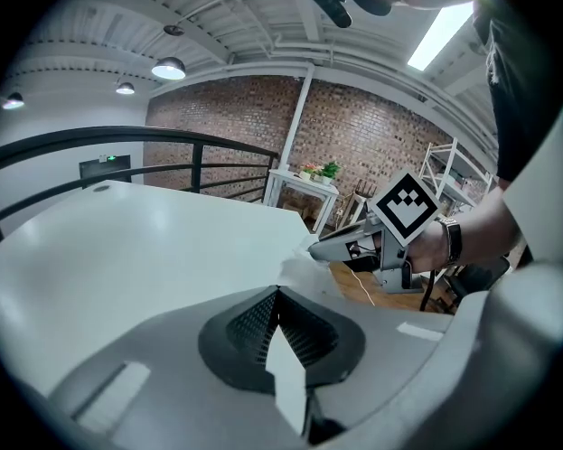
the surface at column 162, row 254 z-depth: 0.18 meters.
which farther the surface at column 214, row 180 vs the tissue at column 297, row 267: The surface at column 214, row 180.
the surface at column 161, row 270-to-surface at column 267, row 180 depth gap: 2.09 meters.
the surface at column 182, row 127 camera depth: 2.56 meters.
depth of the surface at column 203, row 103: 2.21 meters.
